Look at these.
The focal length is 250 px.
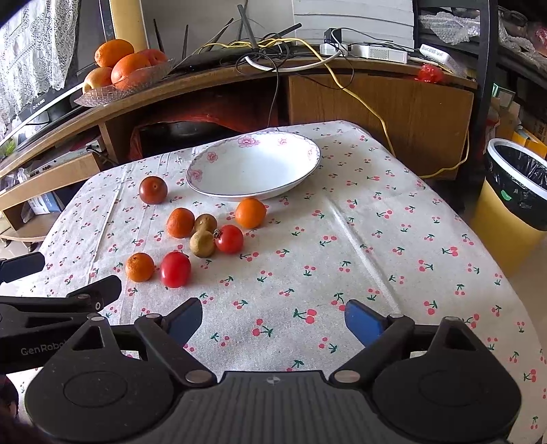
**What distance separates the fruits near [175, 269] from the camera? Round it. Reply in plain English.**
Estimated at 21 cm.

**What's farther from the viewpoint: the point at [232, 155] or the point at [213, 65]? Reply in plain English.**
The point at [213, 65] lies farther out.

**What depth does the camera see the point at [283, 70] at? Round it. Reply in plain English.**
Around 36 cm.

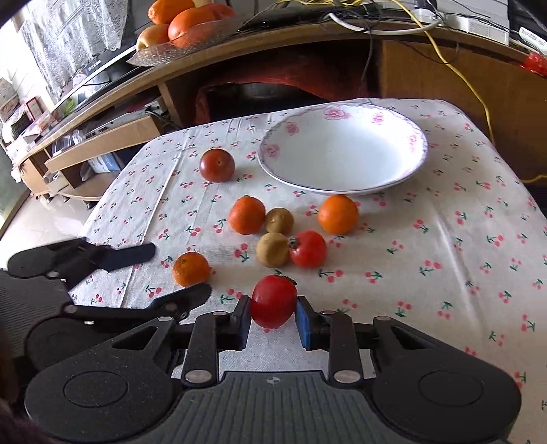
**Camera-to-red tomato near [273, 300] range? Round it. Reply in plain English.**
About 13 cm from the camera.

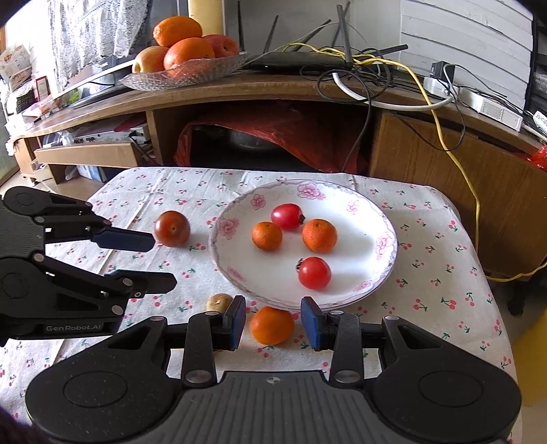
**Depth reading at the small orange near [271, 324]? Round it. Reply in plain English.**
Roughly 18 cm.

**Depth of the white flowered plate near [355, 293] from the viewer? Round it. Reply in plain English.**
About 19 cm from the camera.

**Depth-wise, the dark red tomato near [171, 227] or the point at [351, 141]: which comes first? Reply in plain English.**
The dark red tomato near [171, 227] is closer to the camera.

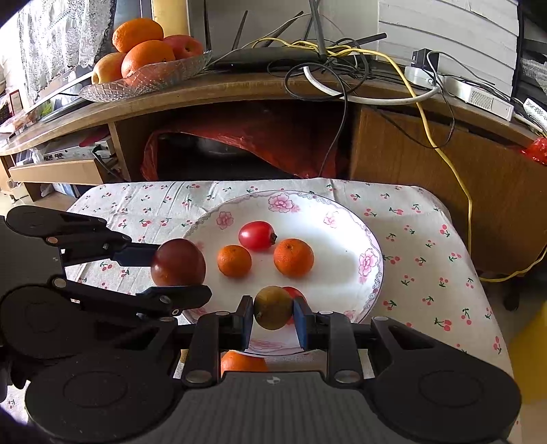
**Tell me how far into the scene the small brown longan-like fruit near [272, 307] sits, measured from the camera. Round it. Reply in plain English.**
I'd say 13 cm.

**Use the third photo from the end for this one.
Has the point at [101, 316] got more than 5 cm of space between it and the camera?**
Yes.

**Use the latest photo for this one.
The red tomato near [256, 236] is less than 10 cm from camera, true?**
No.

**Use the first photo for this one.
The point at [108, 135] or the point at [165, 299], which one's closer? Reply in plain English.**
The point at [165, 299], I think.

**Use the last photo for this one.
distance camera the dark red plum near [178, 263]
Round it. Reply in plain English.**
The depth is 16 cm.

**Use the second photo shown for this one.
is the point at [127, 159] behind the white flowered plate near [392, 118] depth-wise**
Yes.

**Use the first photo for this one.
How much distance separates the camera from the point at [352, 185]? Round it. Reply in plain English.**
Maybe 31 cm.

